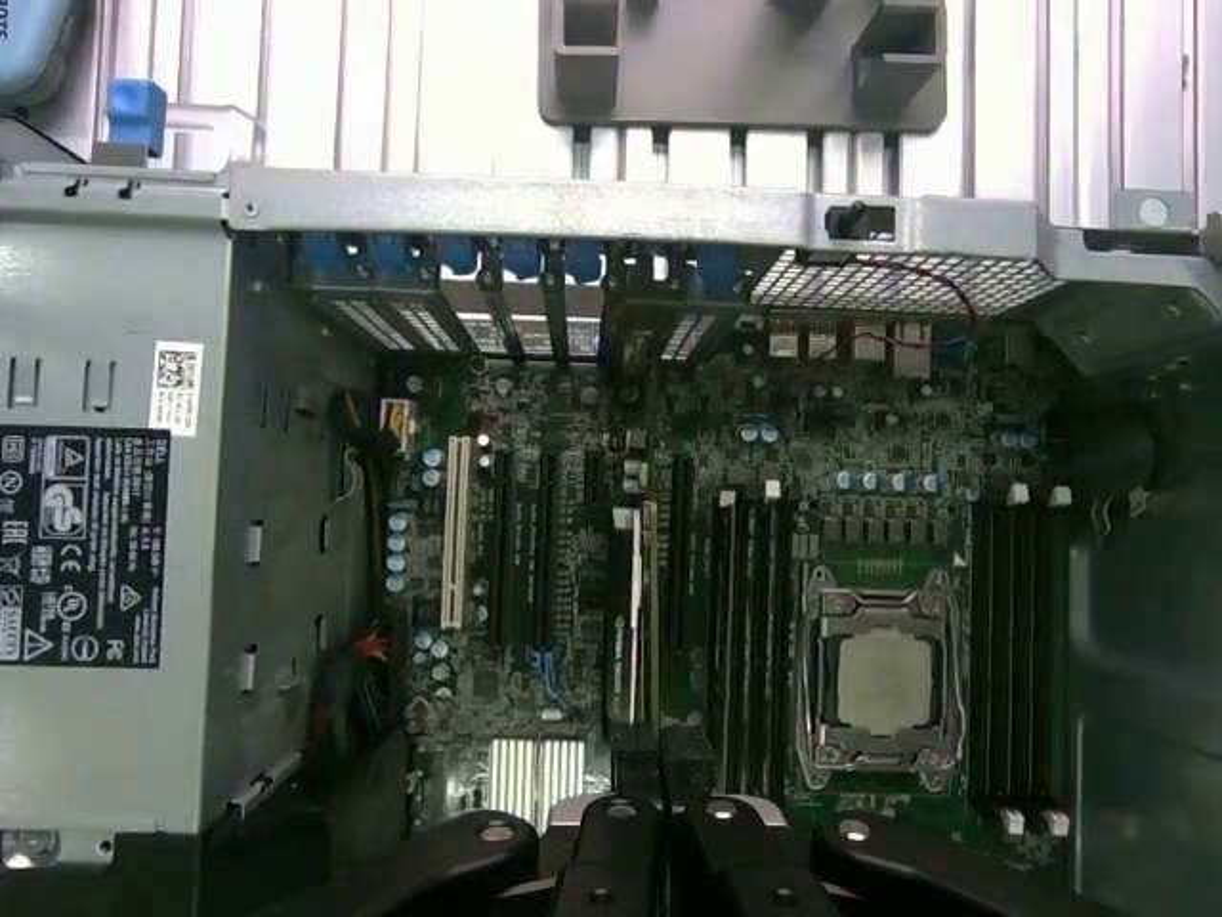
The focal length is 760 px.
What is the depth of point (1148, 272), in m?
0.23
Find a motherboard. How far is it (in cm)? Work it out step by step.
Location: (573, 746)
Edge pixels: (386, 599), (1051, 592)
Size in pixels = sqrt((1051 - 386)**2 + (599 - 592)**2) = 665 px
Real size ~ 31.1 cm
Distance from the camera = focal length * real size / size in pixels = 760 * 31.1 / 665 = 35.5 cm
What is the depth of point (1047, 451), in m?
0.36
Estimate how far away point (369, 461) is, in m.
0.33
